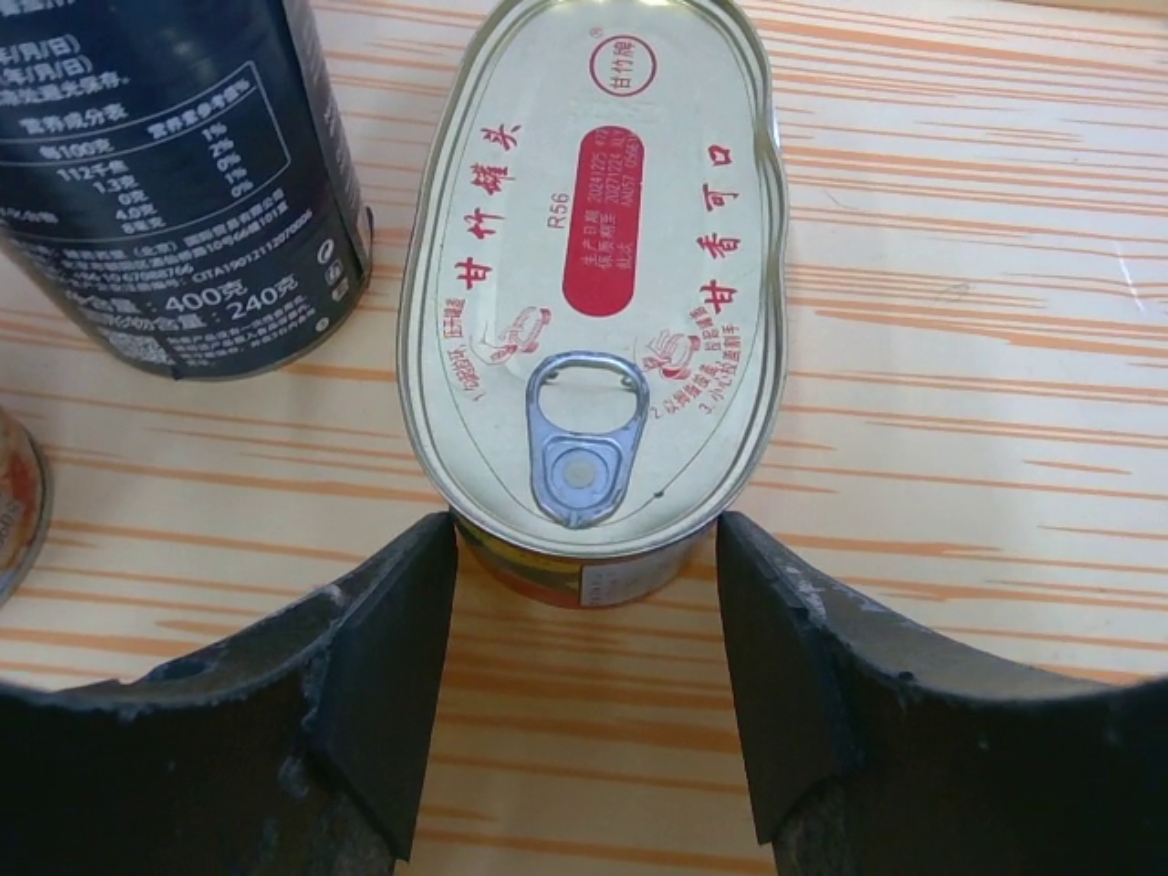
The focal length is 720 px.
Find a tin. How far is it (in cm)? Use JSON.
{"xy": [590, 329], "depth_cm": 13.1}
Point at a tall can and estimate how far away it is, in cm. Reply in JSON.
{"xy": [179, 196], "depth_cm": 11.7}
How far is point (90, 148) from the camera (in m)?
0.103
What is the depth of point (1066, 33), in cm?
22.8
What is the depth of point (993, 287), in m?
0.184
